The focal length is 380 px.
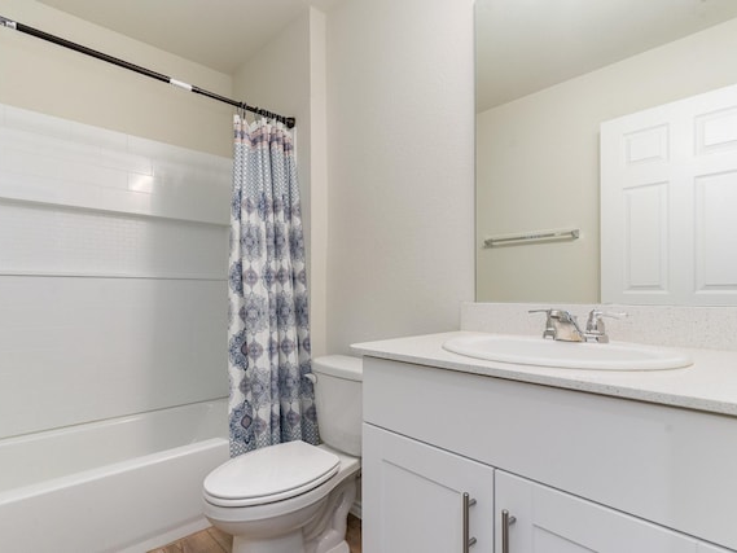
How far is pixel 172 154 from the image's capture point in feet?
7.14

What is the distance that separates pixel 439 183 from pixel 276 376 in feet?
3.73

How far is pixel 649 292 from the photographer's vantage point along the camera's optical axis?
1.09 m

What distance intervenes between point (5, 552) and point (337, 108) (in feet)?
7.21

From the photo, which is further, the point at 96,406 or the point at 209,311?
the point at 209,311

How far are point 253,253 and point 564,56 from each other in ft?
4.64

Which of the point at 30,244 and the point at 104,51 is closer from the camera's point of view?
the point at 30,244

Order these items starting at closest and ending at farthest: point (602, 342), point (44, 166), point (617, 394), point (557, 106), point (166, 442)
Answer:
point (617, 394), point (602, 342), point (557, 106), point (44, 166), point (166, 442)

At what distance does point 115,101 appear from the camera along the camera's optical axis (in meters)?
2.19

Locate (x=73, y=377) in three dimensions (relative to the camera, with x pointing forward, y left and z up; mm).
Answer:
(1871, 1515, -518)

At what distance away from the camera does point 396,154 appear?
1.71 metres

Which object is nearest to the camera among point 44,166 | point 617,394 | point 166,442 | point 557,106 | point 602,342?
point 617,394

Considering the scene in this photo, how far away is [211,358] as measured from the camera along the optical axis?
2.36 meters

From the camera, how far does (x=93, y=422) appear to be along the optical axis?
191 cm

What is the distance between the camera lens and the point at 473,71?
1461 millimetres

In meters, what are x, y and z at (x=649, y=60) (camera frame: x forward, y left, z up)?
(1.10, -0.79, 0.61)

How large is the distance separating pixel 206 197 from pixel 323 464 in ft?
5.72

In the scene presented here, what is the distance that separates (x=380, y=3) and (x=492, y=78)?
77cm

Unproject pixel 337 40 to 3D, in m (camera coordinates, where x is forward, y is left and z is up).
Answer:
(2.00, 0.17, 1.25)

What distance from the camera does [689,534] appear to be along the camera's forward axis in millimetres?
587

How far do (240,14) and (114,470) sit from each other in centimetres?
229

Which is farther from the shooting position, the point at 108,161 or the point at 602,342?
the point at 108,161

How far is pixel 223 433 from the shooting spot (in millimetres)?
2200
